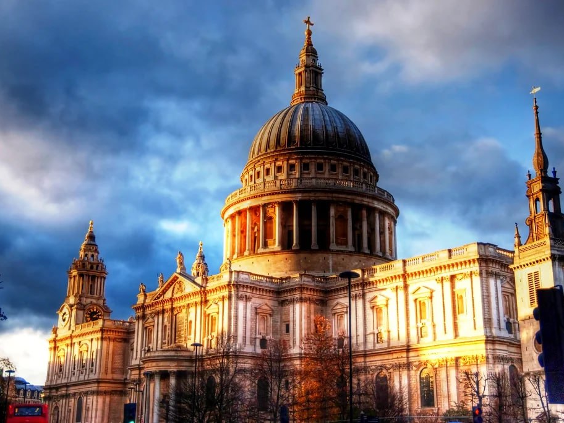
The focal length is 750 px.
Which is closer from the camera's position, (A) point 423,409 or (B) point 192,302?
(A) point 423,409

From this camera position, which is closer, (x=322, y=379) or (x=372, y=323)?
(x=322, y=379)

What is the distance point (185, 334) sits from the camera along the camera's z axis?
260ft

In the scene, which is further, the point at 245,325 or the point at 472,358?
the point at 245,325

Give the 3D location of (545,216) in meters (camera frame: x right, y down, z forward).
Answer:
(19.52, 0.39, 55.08)

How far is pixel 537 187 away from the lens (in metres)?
56.4

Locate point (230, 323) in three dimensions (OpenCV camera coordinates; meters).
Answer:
(-5.04, 10.90, 72.84)

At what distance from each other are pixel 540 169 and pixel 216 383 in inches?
1203

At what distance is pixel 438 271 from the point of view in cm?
6567

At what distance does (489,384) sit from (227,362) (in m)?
22.2

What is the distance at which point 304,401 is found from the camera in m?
57.7

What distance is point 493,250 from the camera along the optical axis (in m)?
63.1

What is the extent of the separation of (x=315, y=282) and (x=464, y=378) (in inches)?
813

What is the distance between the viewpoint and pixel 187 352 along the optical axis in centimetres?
7406

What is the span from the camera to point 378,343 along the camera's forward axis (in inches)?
2746

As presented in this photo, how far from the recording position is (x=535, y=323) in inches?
2114

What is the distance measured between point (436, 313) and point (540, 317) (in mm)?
56102

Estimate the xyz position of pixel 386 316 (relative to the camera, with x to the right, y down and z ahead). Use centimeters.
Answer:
(981, 982, 6976)

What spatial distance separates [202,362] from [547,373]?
63.5m

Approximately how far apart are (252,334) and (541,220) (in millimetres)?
31258

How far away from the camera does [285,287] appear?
251 feet
